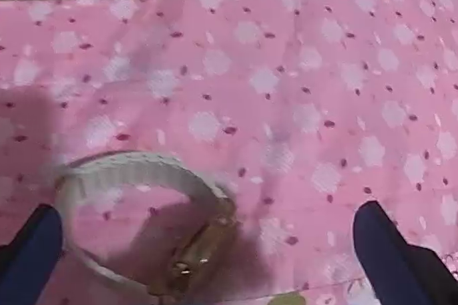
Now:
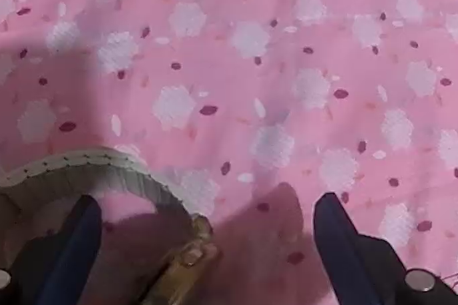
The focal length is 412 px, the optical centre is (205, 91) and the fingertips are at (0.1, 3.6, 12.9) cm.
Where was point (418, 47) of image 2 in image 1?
[392, 90]
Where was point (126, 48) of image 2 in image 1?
[169, 81]
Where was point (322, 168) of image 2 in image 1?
[314, 176]
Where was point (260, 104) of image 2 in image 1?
[268, 128]
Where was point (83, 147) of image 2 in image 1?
[136, 151]
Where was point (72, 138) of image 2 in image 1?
[126, 145]
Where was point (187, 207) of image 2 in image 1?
[216, 193]
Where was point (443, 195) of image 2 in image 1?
[407, 203]
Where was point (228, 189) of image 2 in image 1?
[243, 187]
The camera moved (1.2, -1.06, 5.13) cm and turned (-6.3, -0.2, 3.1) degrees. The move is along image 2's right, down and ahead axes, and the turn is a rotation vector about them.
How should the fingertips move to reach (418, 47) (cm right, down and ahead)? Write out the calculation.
Match in image 1: (392, 90)
Lens distortion: too large to triangulate
Estimated depth ≈ 16.5 cm
Right of the camera ≈ 9.5 cm
Down from the camera ≈ -2.0 cm
From the fingertips = (right, down, depth) − fingertips = (9.5, -2.0, 16.5) − (0.1, 3.6, 12.9) = (9.4, -5.6, 3.6) cm
Between the fingers? no
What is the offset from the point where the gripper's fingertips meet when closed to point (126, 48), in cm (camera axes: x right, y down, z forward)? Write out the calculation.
Match in image 1: (169, 81)
Lens distortion: small
Without the rotation = (169, 81) rotated by (6.3, 0.2, -3.1) degrees = (168, 37)
Disparity in x = 168 − 126 = 42 px
Pixels from centre = 168 − 205 = -37 px
Depth = (focal length × move right − pixels from centre × move ahead) / disparity = (412 × 1.2 − (-37) × 5.13) / 42 = (494.4 − (-189.81)) / 42 = 684.21 / 42 = 16.3 cm
Right of the camera = (x − centre x) × depth / focal length = (126 − 205) × 16.3 / 412 = -3.1 cm
Down from the camera = (y − centre y) × depth / focal length = (48 − 91) × 16.3 / 412 = -1.7 cm
From the fingertips = (right, down, depth) − fingertips = (-3.1, -1.7, 16.3) − (0.1, 3.6, 12.9) = (-3.2, -5.3, 3.4) cm
Between the fingers? no
